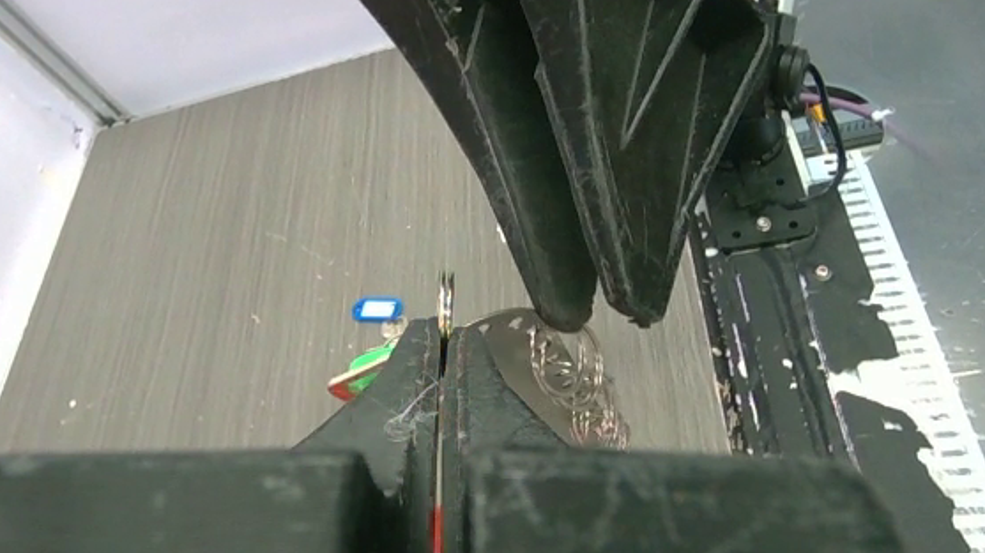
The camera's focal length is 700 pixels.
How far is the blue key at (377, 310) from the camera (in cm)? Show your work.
Actual size ≈ 4.6 cm
Opposite edges: (352, 310), (402, 310)
Apparent size = 402 - 352 = 50 px
Depth = focal length · actual size / apparent size = 700 · 4.6 / 50 = 64.4 cm
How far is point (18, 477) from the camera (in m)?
0.034
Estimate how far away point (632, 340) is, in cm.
51.3
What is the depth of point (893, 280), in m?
0.467
